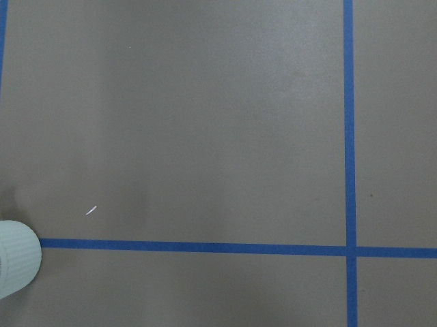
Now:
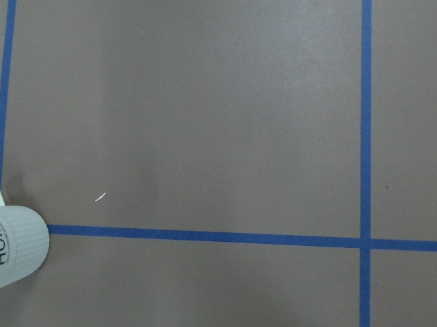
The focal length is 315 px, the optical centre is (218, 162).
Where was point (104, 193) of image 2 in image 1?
[95, 206]
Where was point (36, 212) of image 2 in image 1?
[28, 227]
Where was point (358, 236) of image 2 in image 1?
[345, 244]
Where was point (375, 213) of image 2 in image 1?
[361, 221]
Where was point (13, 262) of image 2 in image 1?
[4, 277]
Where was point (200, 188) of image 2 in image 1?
[189, 200]
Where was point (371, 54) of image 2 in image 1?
[353, 66]
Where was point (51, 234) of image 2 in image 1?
[43, 248]
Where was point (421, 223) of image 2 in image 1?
[405, 230]
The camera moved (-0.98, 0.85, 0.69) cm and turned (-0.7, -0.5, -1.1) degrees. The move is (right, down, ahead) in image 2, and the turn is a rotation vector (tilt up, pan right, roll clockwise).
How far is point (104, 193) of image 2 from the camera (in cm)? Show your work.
Match in image 1: (95, 206)
Lens distortion: small
With the camera's turn undone = (95, 206) rotated by (0.7, 0.5, 1.1) degrees = (98, 200)
Parallax in y = 200 - 193 = 7 px, too small to triangulate
Estimated depth ~ 33.7 cm
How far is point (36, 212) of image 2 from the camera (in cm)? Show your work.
Match in image 1: (28, 227)
Lens distortion: small
With the camera's turn undone = (28, 227) rotated by (0.7, 0.5, 1.1) degrees = (31, 219)
Parallax in y = 219 - 212 = 7 px, too small to triangulate
Estimated depth ~ 33.6 cm
